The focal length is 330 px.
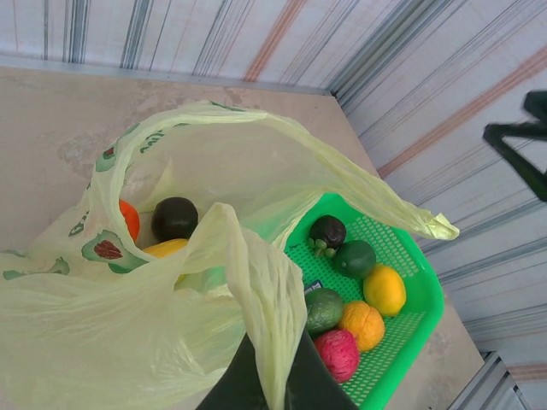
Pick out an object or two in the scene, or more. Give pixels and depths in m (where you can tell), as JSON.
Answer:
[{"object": "dark fruit", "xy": [175, 217], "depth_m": 0.415}, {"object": "orange fruit", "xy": [128, 219]}]

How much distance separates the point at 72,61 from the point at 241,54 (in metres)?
0.31

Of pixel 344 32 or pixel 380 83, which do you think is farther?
pixel 380 83

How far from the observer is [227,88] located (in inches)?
26.43

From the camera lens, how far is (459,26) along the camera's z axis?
27.14 inches

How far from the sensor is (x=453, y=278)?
30.28 inches

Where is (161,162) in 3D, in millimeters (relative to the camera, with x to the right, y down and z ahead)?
(-152, -56, 463)

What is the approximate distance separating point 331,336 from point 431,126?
557mm

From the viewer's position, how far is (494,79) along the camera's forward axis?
658 millimetres

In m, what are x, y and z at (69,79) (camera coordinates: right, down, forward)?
(-0.300, -0.185, 0.493)

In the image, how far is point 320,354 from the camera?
1.418ft

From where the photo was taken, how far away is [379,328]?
482mm

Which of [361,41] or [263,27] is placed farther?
[361,41]

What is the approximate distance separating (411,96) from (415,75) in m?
0.05

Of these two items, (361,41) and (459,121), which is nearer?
(459,121)

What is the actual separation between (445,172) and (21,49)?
0.82 m

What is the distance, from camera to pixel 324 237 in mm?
547

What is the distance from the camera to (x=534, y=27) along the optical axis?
0.60m
